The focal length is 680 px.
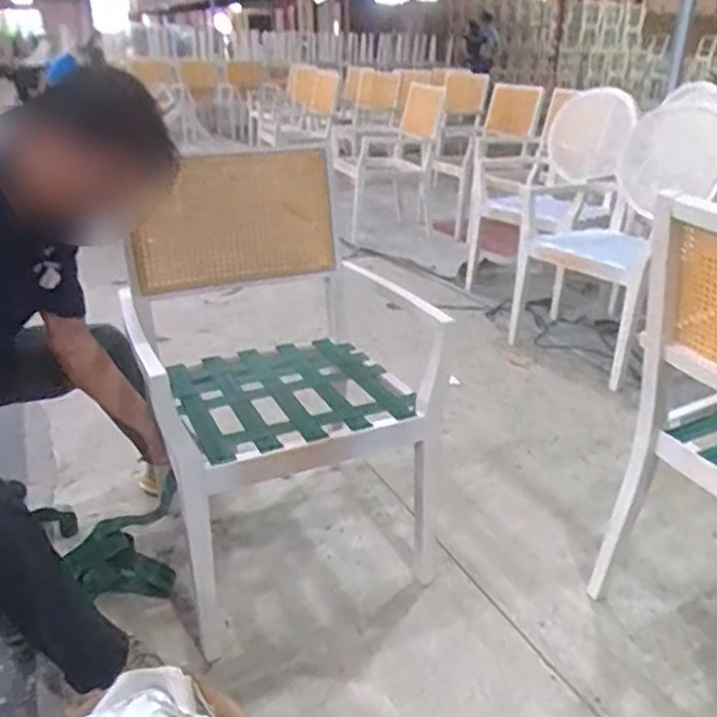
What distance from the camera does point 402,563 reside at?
1.583 metres

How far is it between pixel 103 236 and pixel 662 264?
123.3 centimetres

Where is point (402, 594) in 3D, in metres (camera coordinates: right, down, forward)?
(0.097, 0.519, 1.495)

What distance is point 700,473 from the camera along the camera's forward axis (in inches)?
49.03

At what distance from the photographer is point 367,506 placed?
1.812 metres

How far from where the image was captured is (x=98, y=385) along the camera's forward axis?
1.458 meters

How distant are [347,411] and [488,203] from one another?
1.757 m

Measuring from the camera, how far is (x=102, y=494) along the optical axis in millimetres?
1871

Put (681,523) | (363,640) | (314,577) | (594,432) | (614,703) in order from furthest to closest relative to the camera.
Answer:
(594,432) → (681,523) → (314,577) → (363,640) → (614,703)

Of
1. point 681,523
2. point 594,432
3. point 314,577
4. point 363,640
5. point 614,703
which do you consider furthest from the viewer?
point 594,432

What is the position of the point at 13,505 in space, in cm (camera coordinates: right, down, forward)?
(-54.2, 23.2, 107.7)

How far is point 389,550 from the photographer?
163.4 cm

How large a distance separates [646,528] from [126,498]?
1378 millimetres

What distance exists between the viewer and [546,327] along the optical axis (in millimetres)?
2847

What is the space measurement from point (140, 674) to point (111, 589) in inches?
21.11

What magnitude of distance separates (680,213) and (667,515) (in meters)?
0.989

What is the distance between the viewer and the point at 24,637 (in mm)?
1430

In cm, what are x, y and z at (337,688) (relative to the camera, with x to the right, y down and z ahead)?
(-4.0, 62.6, 129.4)

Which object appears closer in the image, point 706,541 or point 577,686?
point 577,686

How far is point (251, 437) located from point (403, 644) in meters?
0.529

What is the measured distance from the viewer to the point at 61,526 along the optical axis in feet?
5.572

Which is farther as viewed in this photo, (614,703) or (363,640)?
(363,640)

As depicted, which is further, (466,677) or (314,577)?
(314,577)
